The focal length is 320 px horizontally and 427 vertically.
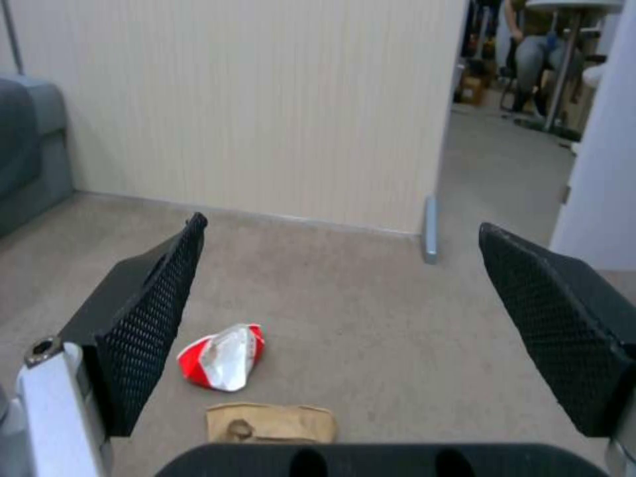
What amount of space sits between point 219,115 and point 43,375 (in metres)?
1.042

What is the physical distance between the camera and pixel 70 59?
0.998 m

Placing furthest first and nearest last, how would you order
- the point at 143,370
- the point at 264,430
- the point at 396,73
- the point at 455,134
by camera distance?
the point at 455,134
the point at 396,73
the point at 264,430
the point at 143,370

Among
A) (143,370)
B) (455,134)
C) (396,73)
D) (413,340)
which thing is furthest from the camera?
(455,134)

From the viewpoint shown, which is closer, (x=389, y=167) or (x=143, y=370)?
(x=143, y=370)

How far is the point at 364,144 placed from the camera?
1.023 m

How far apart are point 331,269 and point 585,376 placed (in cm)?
83.8

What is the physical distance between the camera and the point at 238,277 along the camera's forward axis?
844 mm

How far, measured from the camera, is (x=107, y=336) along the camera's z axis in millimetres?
73

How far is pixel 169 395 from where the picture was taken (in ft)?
1.851

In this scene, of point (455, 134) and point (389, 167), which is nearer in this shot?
point (389, 167)

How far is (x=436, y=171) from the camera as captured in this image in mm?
1041

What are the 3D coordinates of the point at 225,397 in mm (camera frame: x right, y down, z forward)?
(-164, 209, 567)

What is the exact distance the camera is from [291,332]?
27.73 inches

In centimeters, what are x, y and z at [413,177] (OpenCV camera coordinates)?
(30.0, -14.7, 104.4)

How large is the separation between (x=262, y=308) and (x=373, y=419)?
0.321 meters

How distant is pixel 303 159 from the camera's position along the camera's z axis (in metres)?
1.051

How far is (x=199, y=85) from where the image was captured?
1.000m

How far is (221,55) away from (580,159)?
1.069 metres

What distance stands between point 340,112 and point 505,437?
0.748 metres

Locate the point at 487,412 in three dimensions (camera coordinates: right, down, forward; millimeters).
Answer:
(304, 237, 585)

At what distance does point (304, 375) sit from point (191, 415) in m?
0.204

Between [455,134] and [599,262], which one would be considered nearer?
[599,262]
